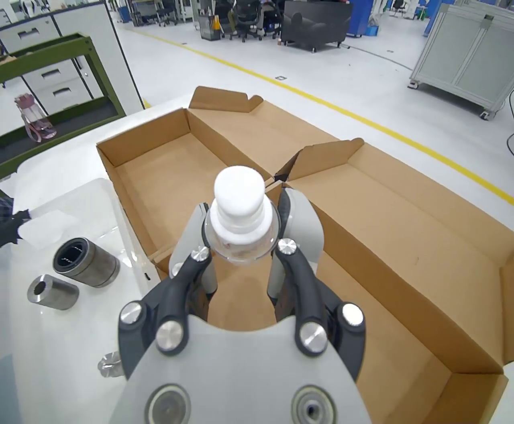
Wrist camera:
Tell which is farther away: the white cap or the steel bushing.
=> steel bushing
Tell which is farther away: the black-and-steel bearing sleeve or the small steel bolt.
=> black-and-steel bearing sleeve
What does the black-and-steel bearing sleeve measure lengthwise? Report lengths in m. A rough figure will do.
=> 0.08
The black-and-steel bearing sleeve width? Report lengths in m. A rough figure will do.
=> 0.05
